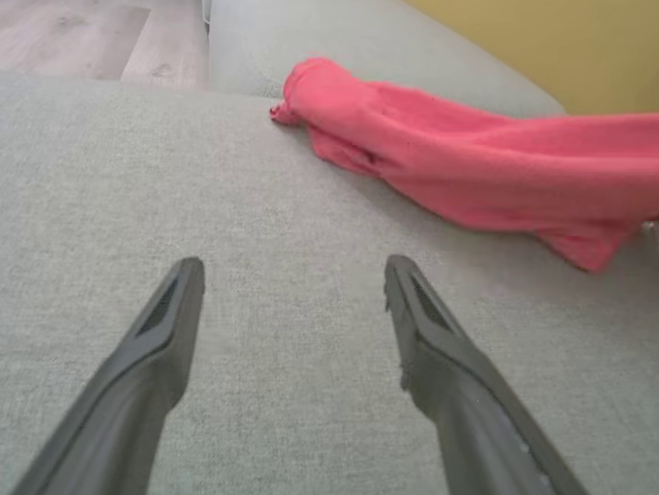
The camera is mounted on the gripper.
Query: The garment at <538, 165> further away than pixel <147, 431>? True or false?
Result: true
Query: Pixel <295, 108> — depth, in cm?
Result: 33.3
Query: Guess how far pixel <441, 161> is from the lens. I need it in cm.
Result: 26.7
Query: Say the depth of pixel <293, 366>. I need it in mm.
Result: 188
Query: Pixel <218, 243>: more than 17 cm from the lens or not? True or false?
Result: true
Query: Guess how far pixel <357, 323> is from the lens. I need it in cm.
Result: 21.2
